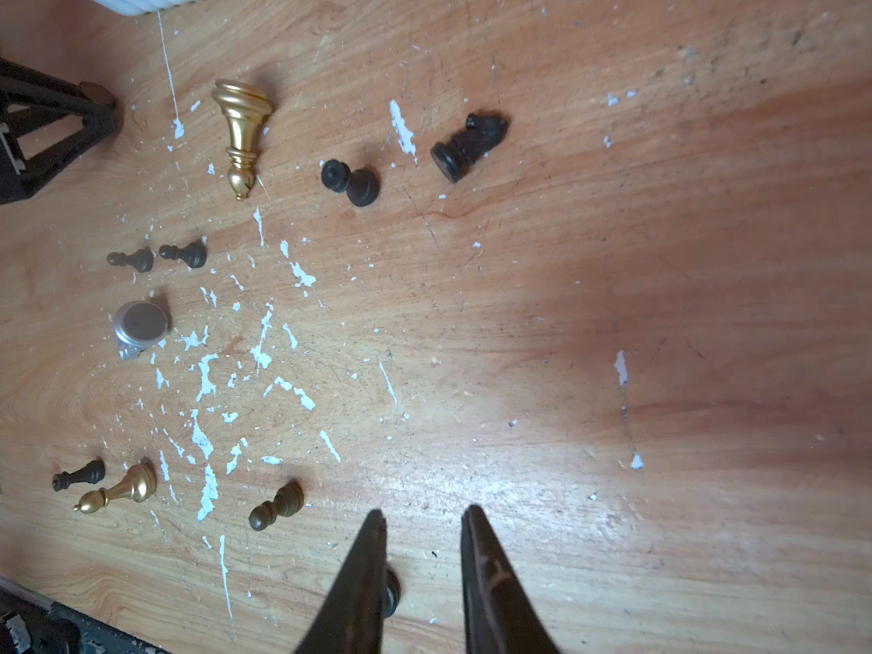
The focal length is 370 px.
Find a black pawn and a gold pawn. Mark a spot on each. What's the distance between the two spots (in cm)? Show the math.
Black pawn: pixel (359, 182), depth: about 17.5 cm
Gold pawn: pixel (138, 484), depth: about 26.2 cm
Offset in the image plane: about 24.4 cm
Depth offset = 26.2 - 17.5 = 8.7 cm
Distance = sqrt(offset in the image plane^2 + depth offset^2) = sqrt(24.4^2 + 8.7^2) = 25.9 cm
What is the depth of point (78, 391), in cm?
31.5
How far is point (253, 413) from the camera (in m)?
0.23
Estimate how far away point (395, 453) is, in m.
0.18
